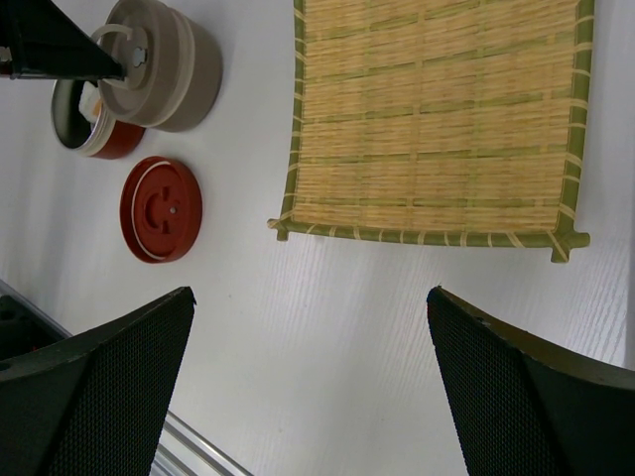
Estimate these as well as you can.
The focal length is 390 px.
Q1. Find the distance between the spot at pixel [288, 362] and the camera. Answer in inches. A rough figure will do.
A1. 14 in

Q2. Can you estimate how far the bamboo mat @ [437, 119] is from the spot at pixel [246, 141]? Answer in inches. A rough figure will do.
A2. 7 in

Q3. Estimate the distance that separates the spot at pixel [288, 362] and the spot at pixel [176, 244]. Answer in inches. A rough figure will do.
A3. 7 in

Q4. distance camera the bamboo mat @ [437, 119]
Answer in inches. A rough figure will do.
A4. 11 in

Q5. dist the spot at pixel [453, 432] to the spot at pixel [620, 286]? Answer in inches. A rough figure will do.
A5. 6 in

